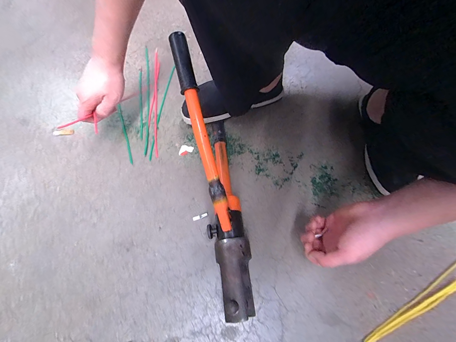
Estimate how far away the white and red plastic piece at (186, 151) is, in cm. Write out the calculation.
Endpoints: (179, 150), (193, 150)
Real span ≈ 3.2 cm
Apparent span = 193 - 179 = 14 px
Focal length ≈ 220 px
Distance = focal length · real span / apparent span = 220 · 3.2 / 14 = 50.3 cm
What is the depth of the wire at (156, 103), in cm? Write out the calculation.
Endpoints: (157, 50), (155, 157)
Real span ≈ 27.4 cm
Apparent span = √((157 - 155)² + (157 - 50)²) = 107 px
Distance = focal length · real span / apparent span = 220 · 27.4 / 107 = 56.3 cm
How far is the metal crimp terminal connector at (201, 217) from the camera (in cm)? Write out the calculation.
Endpoints: (192, 219), (207, 213)
Real span ≈ 3.3 cm
Apparent span = √((207 - 192)² + (219 - 213)²) = 16 px
Distance = focal length · real span / apparent span = 220 · 3.3 / 16 = 45.4 cm
